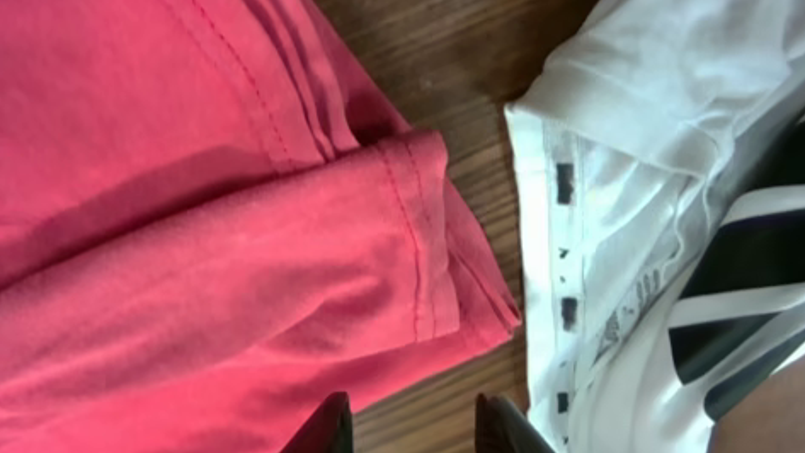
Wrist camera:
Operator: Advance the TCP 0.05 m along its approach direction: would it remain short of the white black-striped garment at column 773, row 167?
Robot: yes
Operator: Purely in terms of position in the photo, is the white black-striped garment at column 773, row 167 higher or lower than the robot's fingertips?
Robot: higher
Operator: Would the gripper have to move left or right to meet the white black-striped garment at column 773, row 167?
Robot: right
